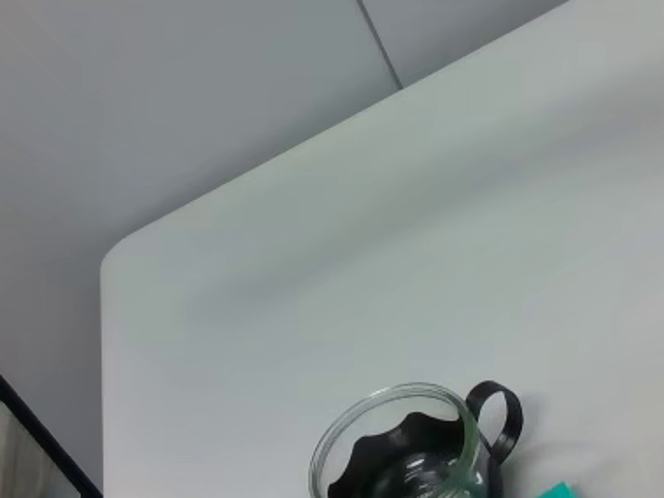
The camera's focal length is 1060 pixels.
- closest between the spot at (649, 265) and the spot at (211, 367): The spot at (649, 265).
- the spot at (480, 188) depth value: 0.645m.
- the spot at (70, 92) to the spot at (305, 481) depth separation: 0.248m.
